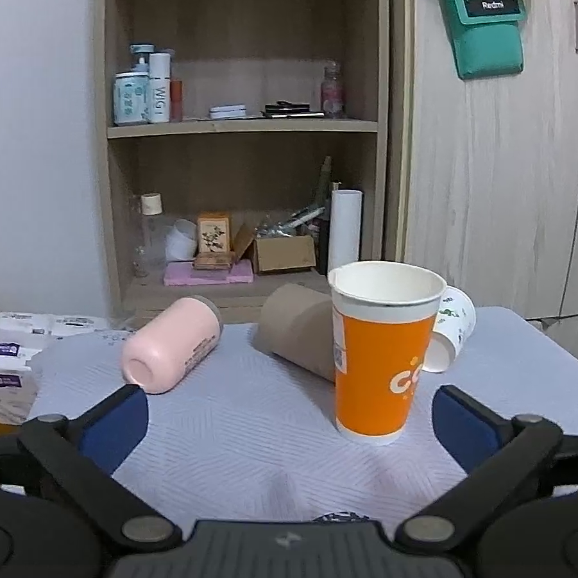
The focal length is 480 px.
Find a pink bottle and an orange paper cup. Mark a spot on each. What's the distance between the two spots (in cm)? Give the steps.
Pink bottle: at (159, 356), depth ≈ 41.5 cm
Orange paper cup: at (383, 303), depth ≈ 31.6 cm
Gap across the image ≈ 18.6 cm
Depth gap = 41.5 - 31.6 = 9.9 cm
Total distance = √(gap across the image² + depth gap²) = √(18.6² + 9.9²) = 21.1 cm
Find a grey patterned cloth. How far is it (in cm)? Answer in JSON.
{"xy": [245, 439], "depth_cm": 37.8}
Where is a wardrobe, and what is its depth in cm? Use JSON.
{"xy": [512, 196], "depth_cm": 79.6}
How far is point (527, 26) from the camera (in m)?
0.686
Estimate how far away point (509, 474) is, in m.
0.072
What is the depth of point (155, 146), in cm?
101.2
